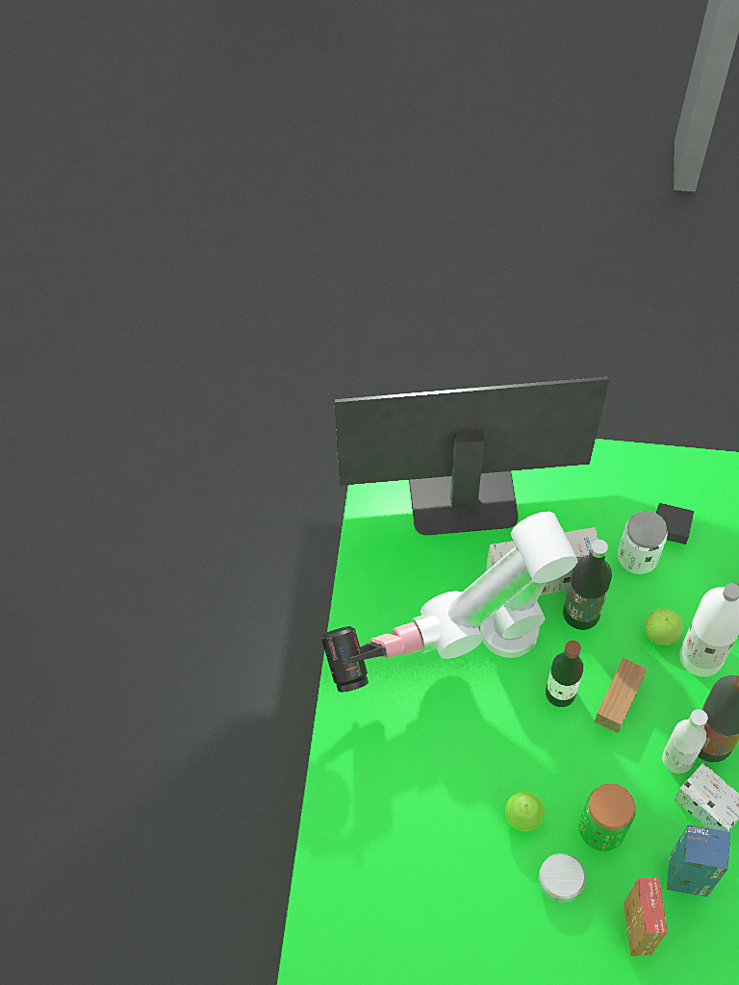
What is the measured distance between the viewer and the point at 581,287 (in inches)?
165.59

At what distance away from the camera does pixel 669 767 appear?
2886 millimetres

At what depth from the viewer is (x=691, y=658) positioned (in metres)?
2.945

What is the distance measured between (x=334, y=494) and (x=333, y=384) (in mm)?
341

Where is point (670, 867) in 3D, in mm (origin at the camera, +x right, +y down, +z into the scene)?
(557, 694, 2784)

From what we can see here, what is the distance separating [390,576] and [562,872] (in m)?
0.698

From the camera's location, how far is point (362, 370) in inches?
160.66

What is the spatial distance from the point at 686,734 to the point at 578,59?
2.577 meters

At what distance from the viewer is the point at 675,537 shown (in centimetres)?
311.3

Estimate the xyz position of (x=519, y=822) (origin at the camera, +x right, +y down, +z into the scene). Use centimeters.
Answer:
(27.8, 61.5, 279.7)

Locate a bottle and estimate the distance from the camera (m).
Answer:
(565, 675), 2.832 m

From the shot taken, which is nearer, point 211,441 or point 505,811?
point 505,811

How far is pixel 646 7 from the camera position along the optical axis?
472.1cm

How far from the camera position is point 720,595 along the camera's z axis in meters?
2.763

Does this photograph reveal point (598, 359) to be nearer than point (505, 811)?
No

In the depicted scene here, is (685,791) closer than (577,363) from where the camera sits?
Yes

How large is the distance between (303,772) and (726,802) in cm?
111.2

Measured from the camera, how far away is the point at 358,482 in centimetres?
308.5
